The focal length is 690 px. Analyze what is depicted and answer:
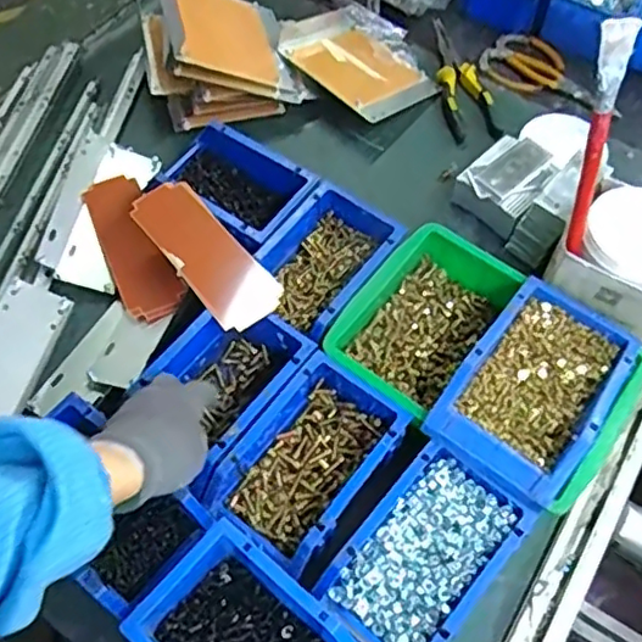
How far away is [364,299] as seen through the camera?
628mm

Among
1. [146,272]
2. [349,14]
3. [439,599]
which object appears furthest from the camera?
[349,14]

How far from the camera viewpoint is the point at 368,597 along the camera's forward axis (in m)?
0.529

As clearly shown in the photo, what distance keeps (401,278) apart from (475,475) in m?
0.207

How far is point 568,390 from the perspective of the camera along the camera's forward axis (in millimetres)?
589

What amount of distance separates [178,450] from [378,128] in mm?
482

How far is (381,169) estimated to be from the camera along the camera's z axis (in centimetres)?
79.2

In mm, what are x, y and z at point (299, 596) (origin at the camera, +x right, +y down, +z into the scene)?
(-16, 201, 504)

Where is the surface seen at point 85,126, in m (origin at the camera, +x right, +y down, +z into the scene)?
(-0.267, -0.221, 0.784)

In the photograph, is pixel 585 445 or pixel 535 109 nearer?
pixel 585 445

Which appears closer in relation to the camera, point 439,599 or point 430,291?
point 439,599

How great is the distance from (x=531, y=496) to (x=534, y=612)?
0.399 ft

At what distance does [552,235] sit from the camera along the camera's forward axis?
0.682 meters

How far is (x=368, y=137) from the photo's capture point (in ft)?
2.644

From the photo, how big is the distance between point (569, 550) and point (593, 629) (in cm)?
28.7

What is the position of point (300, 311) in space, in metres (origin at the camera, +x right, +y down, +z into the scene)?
(-0.020, -0.009, 0.652)

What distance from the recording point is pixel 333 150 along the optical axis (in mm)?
801

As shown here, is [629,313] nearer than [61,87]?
Yes

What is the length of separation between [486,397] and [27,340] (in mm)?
425

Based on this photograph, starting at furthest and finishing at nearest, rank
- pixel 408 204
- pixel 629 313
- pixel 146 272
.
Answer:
pixel 408 204 > pixel 146 272 > pixel 629 313

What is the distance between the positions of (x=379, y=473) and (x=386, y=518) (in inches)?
1.46

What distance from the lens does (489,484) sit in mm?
551

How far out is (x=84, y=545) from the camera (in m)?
0.398
